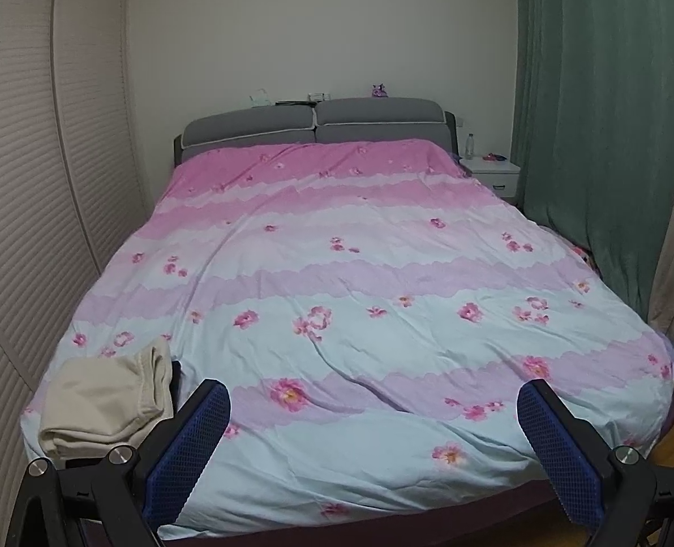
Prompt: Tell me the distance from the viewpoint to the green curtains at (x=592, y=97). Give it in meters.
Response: Around 1.389 m.

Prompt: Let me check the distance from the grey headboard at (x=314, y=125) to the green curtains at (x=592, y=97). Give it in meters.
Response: Around 1.710 m.

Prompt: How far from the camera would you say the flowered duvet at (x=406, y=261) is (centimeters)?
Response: Around 97.3 cm.

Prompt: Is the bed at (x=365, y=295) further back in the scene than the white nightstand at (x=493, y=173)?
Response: No.

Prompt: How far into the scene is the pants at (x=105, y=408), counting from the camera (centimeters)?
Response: Around 52.9 cm.

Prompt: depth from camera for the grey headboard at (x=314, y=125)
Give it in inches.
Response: Around 81.3 in.

